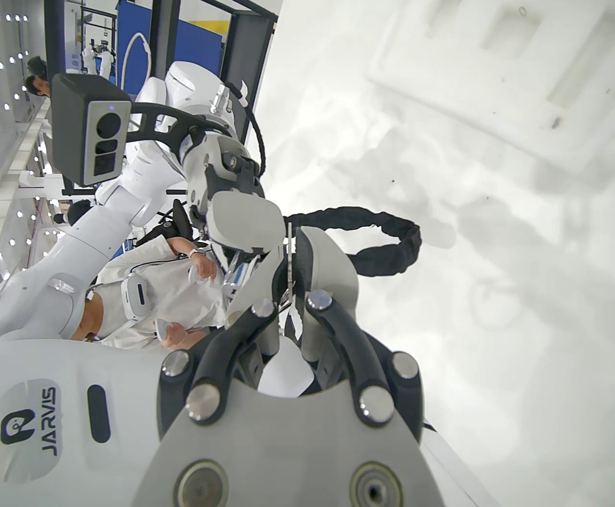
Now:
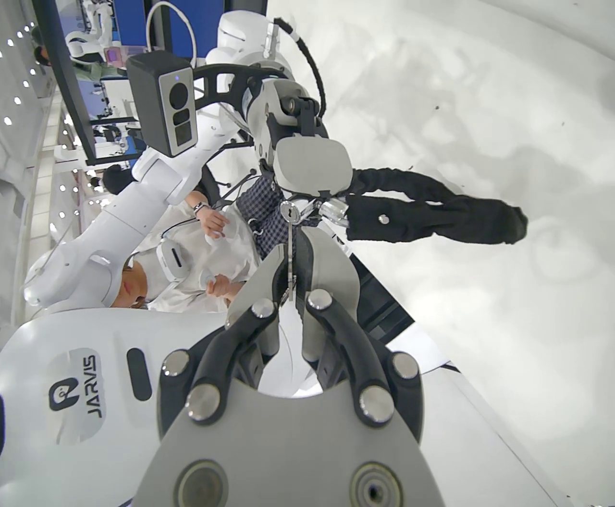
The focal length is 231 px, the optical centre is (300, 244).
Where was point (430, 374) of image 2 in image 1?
hidden
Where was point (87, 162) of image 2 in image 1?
[63, 192]
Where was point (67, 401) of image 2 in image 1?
[21, 435]
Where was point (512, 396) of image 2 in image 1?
[467, 436]
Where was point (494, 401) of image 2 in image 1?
[451, 443]
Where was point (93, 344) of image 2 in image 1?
[54, 376]
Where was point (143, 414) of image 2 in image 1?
[101, 456]
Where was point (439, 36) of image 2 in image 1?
[393, 132]
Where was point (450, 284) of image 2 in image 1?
[406, 328]
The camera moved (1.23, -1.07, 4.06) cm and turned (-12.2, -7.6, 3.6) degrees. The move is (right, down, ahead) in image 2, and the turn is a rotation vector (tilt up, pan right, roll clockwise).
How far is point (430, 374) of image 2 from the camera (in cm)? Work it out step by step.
In image 1: hidden, so can't triangulate
Depth by eye ≈ 122.4 cm
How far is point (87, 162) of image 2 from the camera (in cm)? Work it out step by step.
In image 1: (63, 192)
Lens distortion: too large to triangulate
Depth by eye ≈ 80.6 cm
